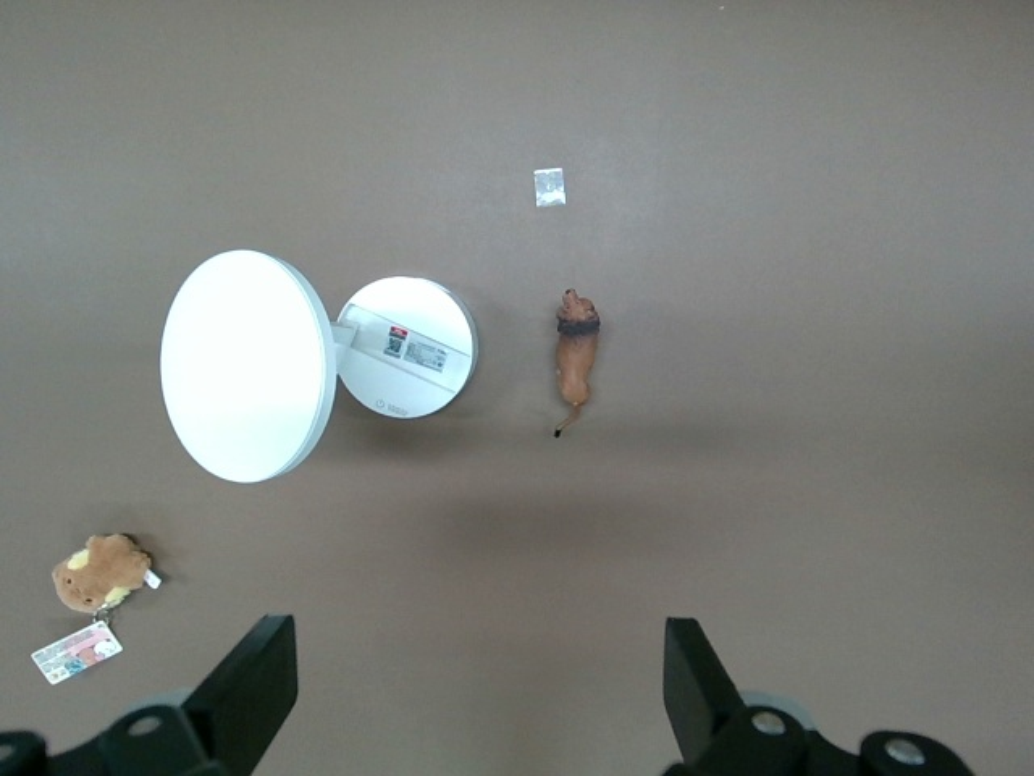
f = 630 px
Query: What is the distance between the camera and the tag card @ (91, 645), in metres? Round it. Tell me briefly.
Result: The depth of the tag card @ (91, 645) is 0.61 m.
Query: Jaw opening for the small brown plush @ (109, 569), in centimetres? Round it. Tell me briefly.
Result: To fit around the small brown plush @ (109, 569), the fingers should spread 8 cm.
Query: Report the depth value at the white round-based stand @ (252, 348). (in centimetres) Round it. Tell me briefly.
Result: The distance from the camera to the white round-based stand @ (252, 348) is 31 cm.
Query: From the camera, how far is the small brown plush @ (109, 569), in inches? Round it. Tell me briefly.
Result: The distance between the lens and the small brown plush @ (109, 569) is 23 in.
